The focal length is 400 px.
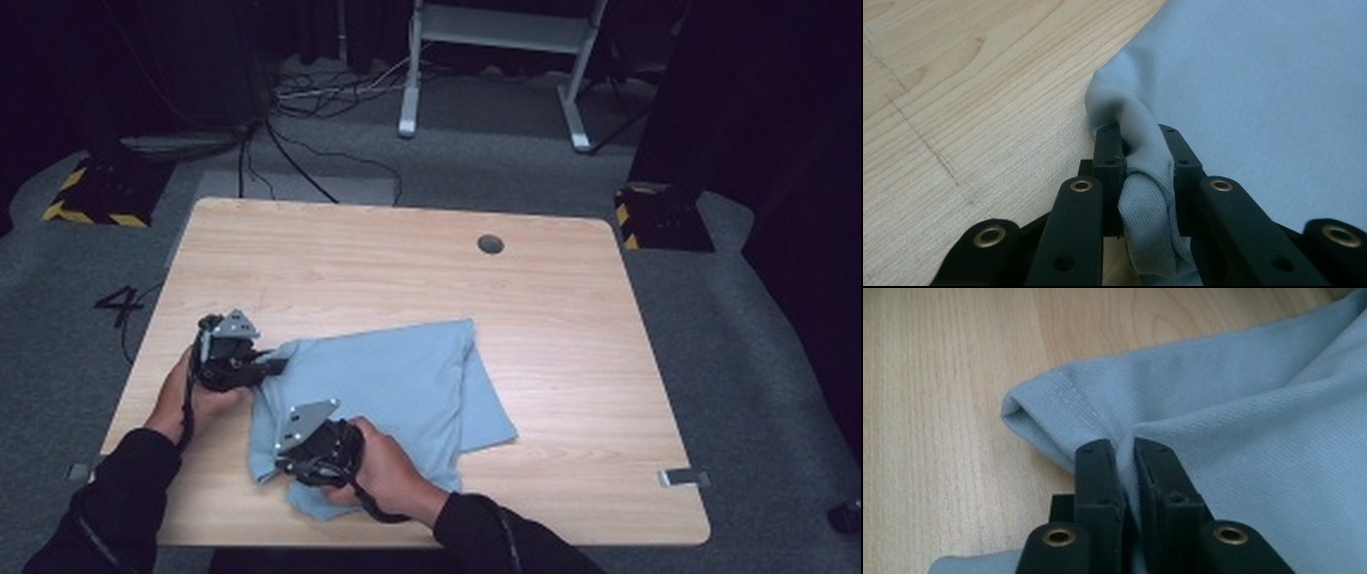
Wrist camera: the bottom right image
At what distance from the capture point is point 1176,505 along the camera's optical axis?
0.074 m

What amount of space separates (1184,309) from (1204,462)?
8.0 cm

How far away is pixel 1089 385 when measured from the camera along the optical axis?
4.56 inches

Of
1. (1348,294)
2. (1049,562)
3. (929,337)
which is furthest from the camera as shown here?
(1348,294)

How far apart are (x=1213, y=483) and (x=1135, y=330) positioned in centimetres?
7.5

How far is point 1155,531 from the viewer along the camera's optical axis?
76mm

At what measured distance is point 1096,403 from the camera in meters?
0.114

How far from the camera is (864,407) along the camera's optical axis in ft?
0.441

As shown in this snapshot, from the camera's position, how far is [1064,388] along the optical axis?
0.361 ft

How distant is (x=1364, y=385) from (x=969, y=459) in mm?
127

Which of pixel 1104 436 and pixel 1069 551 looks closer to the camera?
pixel 1069 551

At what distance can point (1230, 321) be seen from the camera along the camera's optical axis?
0.541 ft

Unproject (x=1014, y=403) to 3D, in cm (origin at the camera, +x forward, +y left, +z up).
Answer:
(10.6, 2.7, 0.7)

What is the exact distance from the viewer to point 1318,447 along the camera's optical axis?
0.383 feet

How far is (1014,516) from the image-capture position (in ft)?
0.397

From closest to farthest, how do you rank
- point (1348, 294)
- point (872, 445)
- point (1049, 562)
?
point (1049, 562), point (872, 445), point (1348, 294)

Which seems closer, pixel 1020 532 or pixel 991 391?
pixel 1020 532

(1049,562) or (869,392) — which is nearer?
(1049,562)

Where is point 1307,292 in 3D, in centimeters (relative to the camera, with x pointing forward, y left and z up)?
(17.7, -8.2, 5.9)

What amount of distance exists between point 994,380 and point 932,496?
0.048m

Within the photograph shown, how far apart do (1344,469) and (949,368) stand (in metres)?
0.134

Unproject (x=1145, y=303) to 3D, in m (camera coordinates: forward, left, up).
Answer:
(0.167, -0.012, 0.053)
